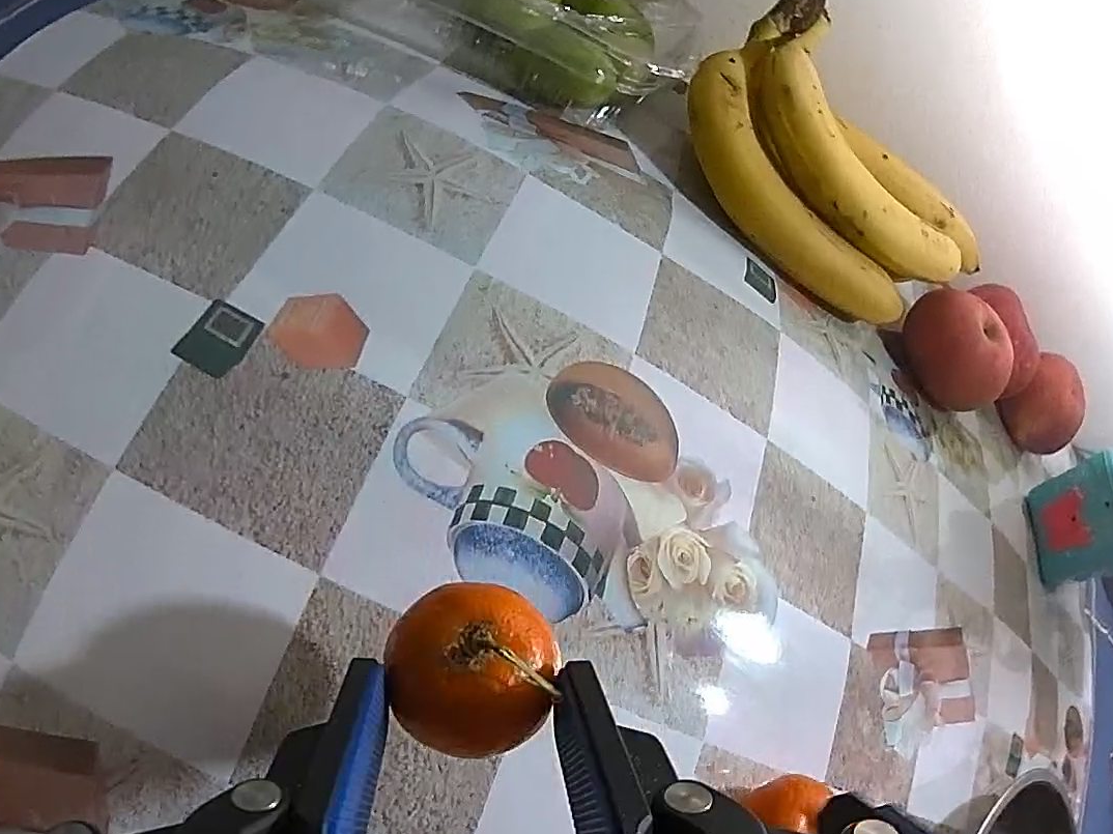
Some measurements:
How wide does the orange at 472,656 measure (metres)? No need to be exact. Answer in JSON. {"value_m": 0.03}
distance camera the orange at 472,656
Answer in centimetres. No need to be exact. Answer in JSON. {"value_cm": 12}
